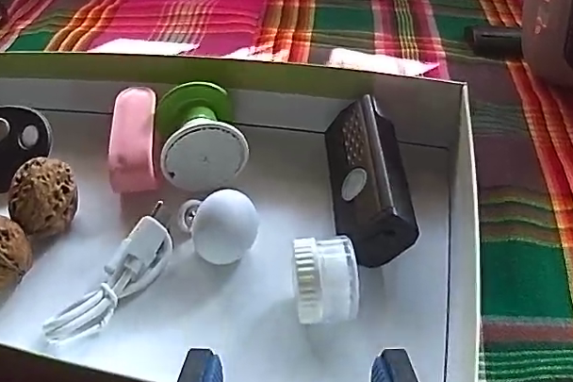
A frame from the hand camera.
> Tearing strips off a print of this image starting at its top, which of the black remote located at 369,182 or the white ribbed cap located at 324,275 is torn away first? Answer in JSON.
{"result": "the black remote"}
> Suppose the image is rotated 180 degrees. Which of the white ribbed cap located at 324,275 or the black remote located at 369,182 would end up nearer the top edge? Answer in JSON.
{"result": "the white ribbed cap"}
